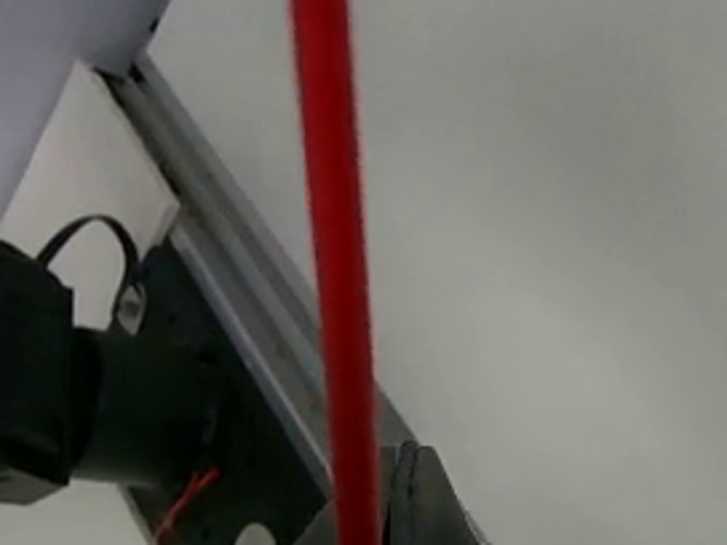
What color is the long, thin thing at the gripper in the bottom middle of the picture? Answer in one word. Red
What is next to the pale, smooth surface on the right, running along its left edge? A grey metal rail
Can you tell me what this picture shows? A close-up view of a long red strip in front of a pale surface, with a diagonal grey metal rail and black robot-like equipment with a looped cable on the left.
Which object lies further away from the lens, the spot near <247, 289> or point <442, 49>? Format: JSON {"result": "spot near <247, 289>"}
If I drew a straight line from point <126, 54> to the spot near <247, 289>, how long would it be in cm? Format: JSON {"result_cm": 24.7}
